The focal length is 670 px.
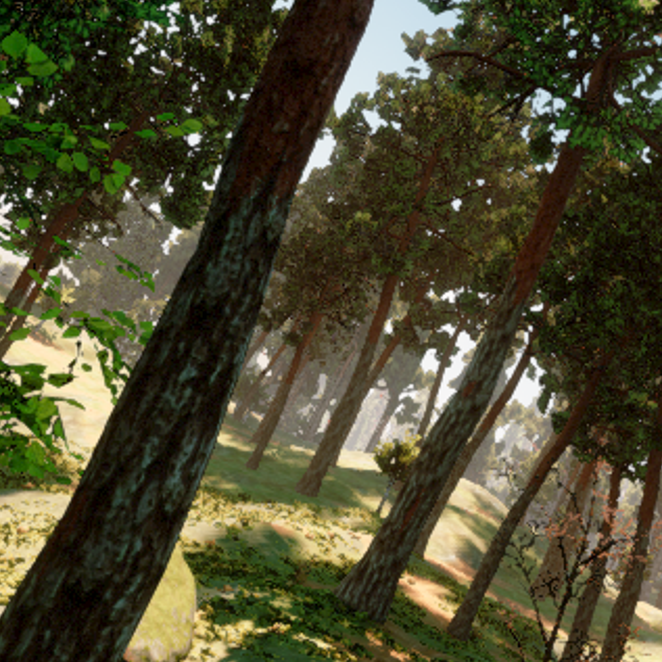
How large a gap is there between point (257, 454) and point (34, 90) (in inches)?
1046

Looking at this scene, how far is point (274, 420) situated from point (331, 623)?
28451 mm

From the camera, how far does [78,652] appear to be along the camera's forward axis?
4.87m

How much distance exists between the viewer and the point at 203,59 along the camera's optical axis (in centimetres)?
3163

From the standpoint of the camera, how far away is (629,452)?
2782 cm

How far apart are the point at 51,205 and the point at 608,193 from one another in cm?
2586

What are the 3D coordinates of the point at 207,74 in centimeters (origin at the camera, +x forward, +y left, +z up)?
(3194, 597, 1265)

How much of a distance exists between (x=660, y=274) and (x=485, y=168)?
35669 mm

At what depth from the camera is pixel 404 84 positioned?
47073mm

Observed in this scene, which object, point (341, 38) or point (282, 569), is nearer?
point (341, 38)

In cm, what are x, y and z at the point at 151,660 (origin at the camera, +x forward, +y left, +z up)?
(1400, 347, -638)

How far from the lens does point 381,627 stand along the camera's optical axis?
18.8 m

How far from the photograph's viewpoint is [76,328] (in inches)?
276

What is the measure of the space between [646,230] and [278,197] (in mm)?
25644

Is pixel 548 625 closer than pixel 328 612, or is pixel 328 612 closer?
pixel 328 612

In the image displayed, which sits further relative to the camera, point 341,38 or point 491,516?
point 491,516

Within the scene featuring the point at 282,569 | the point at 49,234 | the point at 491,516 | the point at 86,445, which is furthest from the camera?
the point at 491,516

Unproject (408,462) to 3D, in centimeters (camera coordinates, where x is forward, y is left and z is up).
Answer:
(4157, -483, -784)

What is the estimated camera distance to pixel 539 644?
3201 cm

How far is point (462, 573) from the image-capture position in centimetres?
4236

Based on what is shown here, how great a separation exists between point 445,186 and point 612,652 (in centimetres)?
3515

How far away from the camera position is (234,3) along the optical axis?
32733 mm

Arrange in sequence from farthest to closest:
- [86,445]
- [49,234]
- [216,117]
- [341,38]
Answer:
[86,445] > [216,117] > [49,234] > [341,38]
